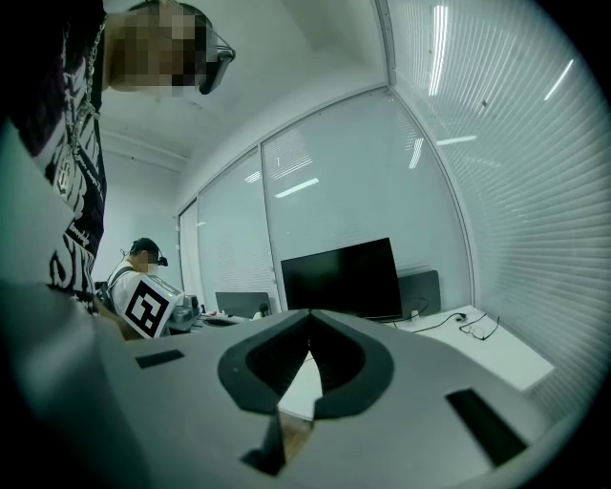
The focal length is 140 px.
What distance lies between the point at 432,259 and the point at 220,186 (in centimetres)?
209.8

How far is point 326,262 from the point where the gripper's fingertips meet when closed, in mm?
642

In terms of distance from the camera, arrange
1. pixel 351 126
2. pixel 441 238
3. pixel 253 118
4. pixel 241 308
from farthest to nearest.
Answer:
pixel 253 118
pixel 241 308
pixel 351 126
pixel 441 238

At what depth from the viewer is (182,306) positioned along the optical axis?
0.548 ft

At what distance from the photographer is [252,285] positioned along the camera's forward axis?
3.876 feet

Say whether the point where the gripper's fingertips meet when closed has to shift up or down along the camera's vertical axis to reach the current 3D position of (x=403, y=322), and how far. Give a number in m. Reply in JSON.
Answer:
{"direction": "down", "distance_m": 0.397}

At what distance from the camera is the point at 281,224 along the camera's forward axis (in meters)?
1.086

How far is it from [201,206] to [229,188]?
2.241 ft

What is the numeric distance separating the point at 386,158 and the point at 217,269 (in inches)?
73.11

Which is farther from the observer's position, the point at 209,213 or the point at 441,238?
the point at 209,213

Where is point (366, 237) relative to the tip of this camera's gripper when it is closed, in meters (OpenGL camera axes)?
(0.350, 0.071, -0.716)

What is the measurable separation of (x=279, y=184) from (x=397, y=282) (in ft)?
3.470

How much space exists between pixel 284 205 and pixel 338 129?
0.728m

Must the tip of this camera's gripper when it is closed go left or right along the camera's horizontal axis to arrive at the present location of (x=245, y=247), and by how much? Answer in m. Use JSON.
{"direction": "left", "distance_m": 0.559}

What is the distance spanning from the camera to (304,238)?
0.997m

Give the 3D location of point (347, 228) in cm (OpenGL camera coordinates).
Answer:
(24.5, 7.2, -87.1)

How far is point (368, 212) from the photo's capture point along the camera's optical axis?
82.1 cm

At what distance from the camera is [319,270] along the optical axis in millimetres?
752

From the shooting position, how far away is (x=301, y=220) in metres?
1.013

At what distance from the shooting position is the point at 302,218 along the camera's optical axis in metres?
1.012

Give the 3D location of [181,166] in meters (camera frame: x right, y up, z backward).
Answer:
(-2.832, 1.651, -2.386)

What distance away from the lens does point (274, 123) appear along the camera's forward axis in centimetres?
121.1

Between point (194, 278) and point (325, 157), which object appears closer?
point (325, 157)

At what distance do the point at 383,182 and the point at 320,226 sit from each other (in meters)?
0.487

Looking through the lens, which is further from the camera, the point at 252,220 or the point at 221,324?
the point at 252,220

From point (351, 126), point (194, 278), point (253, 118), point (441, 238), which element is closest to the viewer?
point (441, 238)

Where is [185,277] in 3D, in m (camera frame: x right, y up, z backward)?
(-2.049, -0.619, -1.934)
